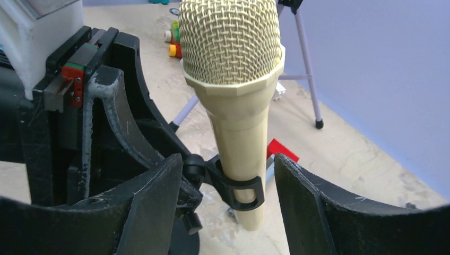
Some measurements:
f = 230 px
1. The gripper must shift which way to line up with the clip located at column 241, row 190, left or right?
Confirmed: right.
